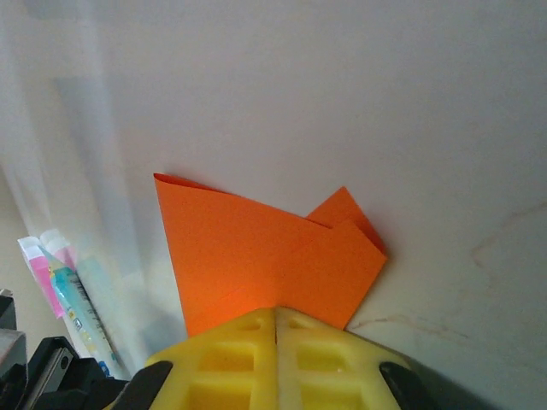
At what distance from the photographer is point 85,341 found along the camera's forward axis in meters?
0.306

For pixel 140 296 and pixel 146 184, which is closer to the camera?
pixel 146 184

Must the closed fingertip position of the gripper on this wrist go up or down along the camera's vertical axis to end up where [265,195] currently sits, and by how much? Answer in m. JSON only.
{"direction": "up", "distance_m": 0.036}

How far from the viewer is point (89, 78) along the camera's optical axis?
0.142 m

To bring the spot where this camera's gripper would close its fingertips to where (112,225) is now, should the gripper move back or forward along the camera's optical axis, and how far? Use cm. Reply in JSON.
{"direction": "forward", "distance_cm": 9.2}

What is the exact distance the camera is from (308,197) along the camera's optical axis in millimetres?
72

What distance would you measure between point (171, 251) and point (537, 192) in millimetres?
114

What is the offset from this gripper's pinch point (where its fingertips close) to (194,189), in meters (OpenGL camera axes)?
(-0.025, 0.038, -0.007)

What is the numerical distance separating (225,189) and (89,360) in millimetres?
159

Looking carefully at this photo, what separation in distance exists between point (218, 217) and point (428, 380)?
6.4 centimetres

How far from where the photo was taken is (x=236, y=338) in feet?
0.238

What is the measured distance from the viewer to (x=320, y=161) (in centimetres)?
6.7

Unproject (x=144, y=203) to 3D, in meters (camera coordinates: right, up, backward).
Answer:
(-0.054, 0.001, -0.141)

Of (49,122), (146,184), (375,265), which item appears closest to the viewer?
(375,265)

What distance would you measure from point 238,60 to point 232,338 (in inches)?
2.41

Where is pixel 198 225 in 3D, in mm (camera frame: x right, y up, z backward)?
(-23, -6, -106)

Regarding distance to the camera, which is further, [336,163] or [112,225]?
[112,225]

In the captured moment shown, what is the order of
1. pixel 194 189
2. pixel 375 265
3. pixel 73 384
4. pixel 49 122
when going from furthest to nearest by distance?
pixel 49 122
pixel 73 384
pixel 194 189
pixel 375 265

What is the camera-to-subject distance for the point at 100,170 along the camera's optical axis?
0.558ft

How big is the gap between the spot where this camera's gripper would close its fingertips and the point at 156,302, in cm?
10.0

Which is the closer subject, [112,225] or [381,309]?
[381,309]

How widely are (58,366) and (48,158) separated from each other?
161mm

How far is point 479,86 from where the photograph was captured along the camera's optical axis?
4.4 centimetres

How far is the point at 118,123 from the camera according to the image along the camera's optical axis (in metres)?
0.135

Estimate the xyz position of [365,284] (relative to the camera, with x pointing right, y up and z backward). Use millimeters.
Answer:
(19, -16, -67)

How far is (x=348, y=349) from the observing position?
0.228 feet

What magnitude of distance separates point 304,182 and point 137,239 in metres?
0.118
